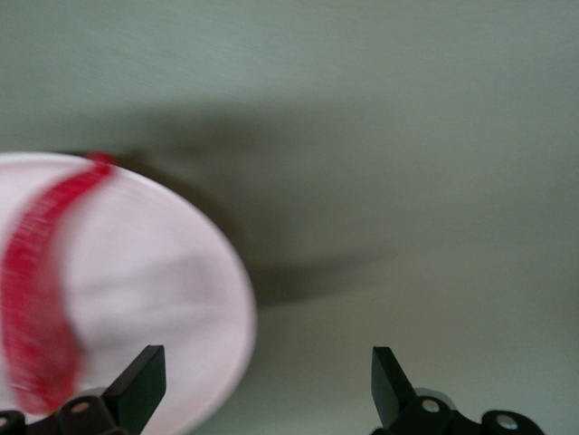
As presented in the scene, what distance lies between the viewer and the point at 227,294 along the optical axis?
0.717 ft

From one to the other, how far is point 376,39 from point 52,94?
179 mm

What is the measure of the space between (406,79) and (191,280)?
0.599 feet

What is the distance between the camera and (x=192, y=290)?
0.22 m

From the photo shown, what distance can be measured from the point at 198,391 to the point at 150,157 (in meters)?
0.16

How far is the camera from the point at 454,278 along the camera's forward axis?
0.28m

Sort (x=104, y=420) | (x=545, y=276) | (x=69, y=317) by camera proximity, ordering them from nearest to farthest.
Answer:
(x=104, y=420) < (x=69, y=317) < (x=545, y=276)

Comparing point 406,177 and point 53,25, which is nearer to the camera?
point 53,25

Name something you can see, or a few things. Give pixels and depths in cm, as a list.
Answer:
- red chili pepper (41,290): 20.0 cm
- pink plate (162,272): 21.4 cm

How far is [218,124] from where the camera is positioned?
0.655 feet

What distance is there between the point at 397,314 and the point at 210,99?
207 mm

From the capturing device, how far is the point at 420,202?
9.70 inches

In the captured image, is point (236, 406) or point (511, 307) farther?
point (511, 307)

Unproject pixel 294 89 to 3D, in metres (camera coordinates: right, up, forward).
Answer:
(0.001, 0.076, 0.203)

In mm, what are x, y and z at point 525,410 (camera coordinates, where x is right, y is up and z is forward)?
(237, -192, 354)

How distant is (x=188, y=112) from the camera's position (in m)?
0.19

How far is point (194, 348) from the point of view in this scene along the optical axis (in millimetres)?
233

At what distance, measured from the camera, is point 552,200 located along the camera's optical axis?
10.75 inches
